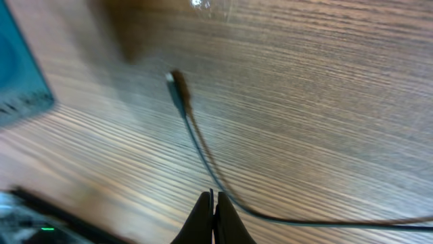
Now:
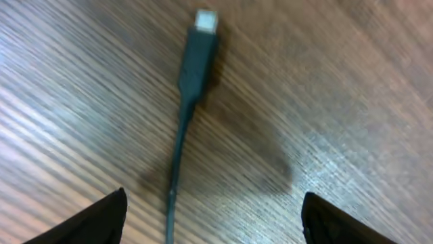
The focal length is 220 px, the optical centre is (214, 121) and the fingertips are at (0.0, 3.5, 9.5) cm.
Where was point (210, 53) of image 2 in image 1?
[176, 88]
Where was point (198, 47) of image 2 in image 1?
[171, 88]
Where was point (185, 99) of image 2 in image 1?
[179, 109]
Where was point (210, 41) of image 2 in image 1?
[173, 84]
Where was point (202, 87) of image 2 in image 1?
[181, 102]
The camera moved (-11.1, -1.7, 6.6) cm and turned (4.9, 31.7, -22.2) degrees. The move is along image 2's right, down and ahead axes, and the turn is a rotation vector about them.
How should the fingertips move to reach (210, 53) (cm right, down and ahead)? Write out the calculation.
Match in image 1: (176, 88)
Lens distortion: small
With the camera's turn undone = (176, 88) rotated by (-4.9, -31.7, 22.2) degrees = (44, 57)
Disparity in x = 44 - 210 = -166 px
Pixels from centre = 44 - 214 = -170 px
Depth = (focal length × move right - pixels from centre × move ahead) / disparity = (220 × (-11.1) - (-170) × 6.6) / (-166) = (-2442 - (-1122)) / (-166) = -1320 / (-166) = 8.0 cm
Right of the camera = (x - centre x) × depth / focal length = (210 - 214) × 8.0 / 220 = -0.1 cm
Down from the camera = (y - centre y) × depth / focal length = (53 - 121) × 8.0 / 220 = -2.5 cm
Offset = (right, down, depth) - fingertips = (-0.1, -2.5, 8.0) - (0.0, 3.5, 9.5) = (-0.1, -6.0, -1.5) cm
If I closed now, would that point be between the fingertips? no
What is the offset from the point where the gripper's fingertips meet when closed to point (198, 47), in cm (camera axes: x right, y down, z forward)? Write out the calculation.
Match in image 1: (171, 88)
Lens distortion: small
With the camera's turn undone = (171, 88) rotated by (-4.9, -31.7, 22.2) degrees = (36, 54)
Disparity in x = 36 - 198 = -162 px
Pixels from centre = 36 - 214 = -178 px
Depth = (focal length × move right - pixels from centre × move ahead) / disparity = (220 × (-11.1) - (-178) × 6.6) / (-162) = (-2442 - (-1174.8)) / (-162) = -1267.2 / (-162) = 7.8 cm
Right of the camera = (x - centre x) × depth / focal length = (198 - 214) × 7.8 / 220 = -0.6 cm
Down from the camera = (y - centre y) × depth / focal length = (47 - 121) × 7.8 / 220 = -2.6 cm
Offset = (right, down, depth) - fingertips = (-0.6, -2.6, 7.8) - (0.0, 3.5, 9.5) = (-0.6, -6.1, -1.7) cm
If I closed now, would that point be between the fingertips? no
